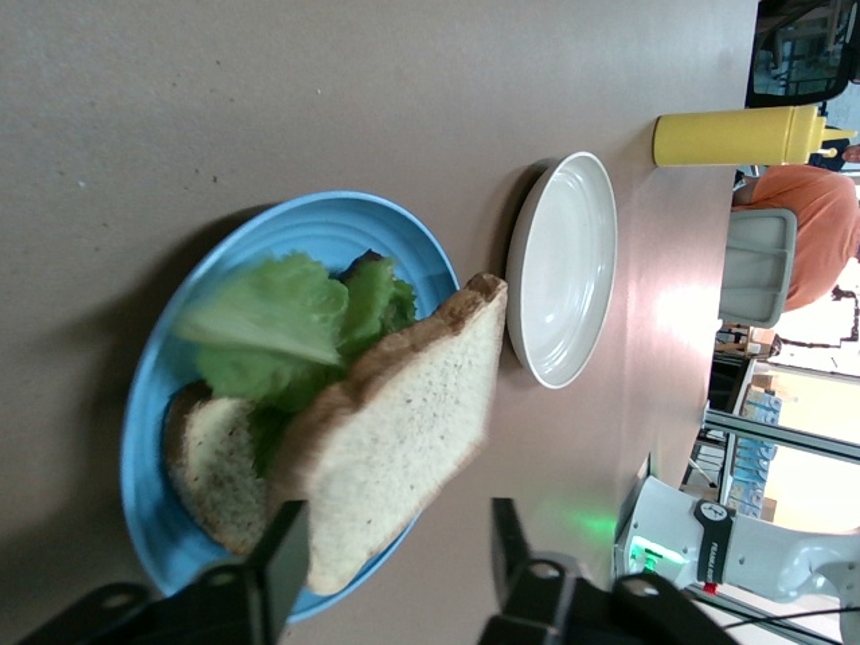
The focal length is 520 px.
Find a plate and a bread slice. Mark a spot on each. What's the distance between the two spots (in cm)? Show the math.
Plate: pixel (559, 276), depth ~ 47.7 cm
Bread slice: pixel (378, 444), depth ~ 20.4 cm
Difference in the image plane ~ 16.6 cm
Depth difference = 47.7 - 20.4 = 27.3 cm
Straight-line distance = sqrt(difference in the image plane**2 + depth difference**2) = sqrt(16.6**2 + 27.3**2) = 32.0 cm
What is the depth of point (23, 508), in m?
0.17
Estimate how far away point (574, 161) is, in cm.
43.0
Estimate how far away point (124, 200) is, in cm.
17.8
